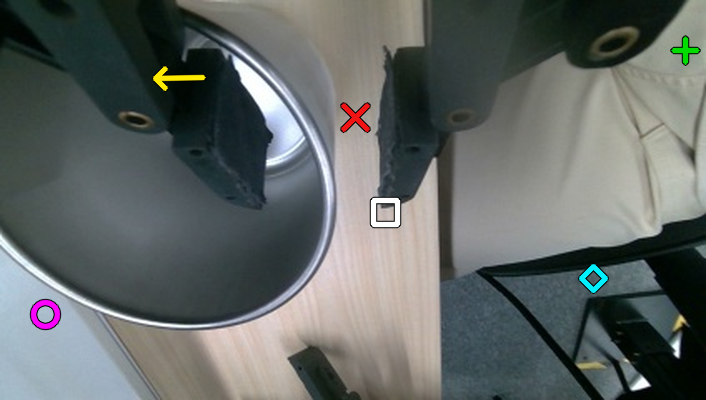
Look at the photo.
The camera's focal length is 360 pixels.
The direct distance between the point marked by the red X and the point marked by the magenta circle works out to 21.9 centimetres.
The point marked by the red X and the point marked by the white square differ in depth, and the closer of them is the point marked by the red X.
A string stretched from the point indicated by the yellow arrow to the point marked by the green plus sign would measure 29.2 centimetres.
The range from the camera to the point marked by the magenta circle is 21.6 centimetres.
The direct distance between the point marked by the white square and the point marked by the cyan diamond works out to 115.4 centimetres.
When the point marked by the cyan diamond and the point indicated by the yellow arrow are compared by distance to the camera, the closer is the point indicated by the yellow arrow.
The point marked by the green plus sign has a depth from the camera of 21.9 centimetres.
